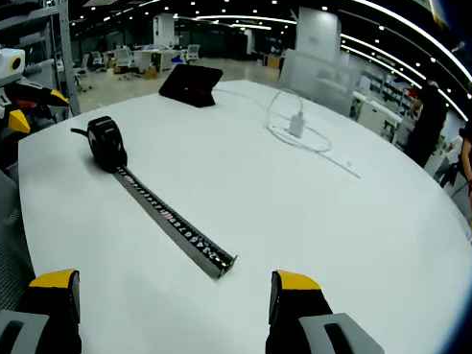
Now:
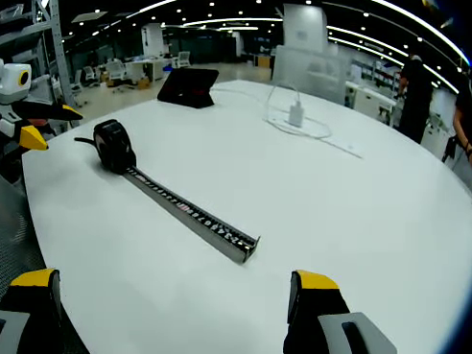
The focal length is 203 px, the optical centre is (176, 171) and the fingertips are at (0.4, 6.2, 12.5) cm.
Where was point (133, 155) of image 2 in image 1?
[125, 154]
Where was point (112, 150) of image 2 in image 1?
[103, 148]
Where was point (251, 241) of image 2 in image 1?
[228, 259]
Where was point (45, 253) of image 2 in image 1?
[31, 246]
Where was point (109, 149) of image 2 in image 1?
[100, 147]
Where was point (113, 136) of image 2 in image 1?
[105, 135]
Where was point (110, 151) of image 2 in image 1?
[101, 149]
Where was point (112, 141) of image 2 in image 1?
[104, 140]
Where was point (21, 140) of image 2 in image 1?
[9, 123]
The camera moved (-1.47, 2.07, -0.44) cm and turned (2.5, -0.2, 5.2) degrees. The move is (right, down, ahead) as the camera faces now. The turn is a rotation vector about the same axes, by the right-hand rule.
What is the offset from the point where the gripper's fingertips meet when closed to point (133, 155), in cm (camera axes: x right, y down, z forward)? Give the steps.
In image 1: (125, 154)
Lens distortion: too large to triangulate
Estimated depth ≈ 35.2 cm
Right of the camera = (x - centre x) · depth / focal length = (133 - 176) · 35.2 / 203 = -7.5 cm
Down from the camera = (y - centre y) · depth / focal length = (155 - 171) · 35.2 / 203 = -2.8 cm
From the fingertips = (right, down, depth) - fingertips = (-7.5, -2.8, 35.2) - (0.4, 6.2, 12.5) = (-7.9, -9.0, 22.7) cm
Is that point where the fingertips would close? no
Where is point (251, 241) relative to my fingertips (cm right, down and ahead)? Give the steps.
In image 1: (228, 259)
Lens distortion: large, but it has little effect on this depth
With the camera's turn undone = (228, 259) rotated by (-2.5, 0.2, -5.2) degrees = (238, 265)
Shift in y = 265 - 241 = 24 px
Pixels from centre = 265 - 171 = 94 px
Depth = (focal length · move down - pixels from centre · move ahead) / shift = (203 · 2.07 - 94 · (-0.44)) / 24 = (420.21 - (-41.36)) / 24 = 461.57 / 24 = 19.2 cm
Right of the camera ≈ 7.8 cm
Down from the camera ≈ 7.3 cm
From the fingertips = (right, down, depth) - fingertips = (7.8, 7.3, 19.2) - (0.4, 6.2, 12.5) = (7.4, 1.1, 6.7) cm
Is that point where the fingertips would close? no
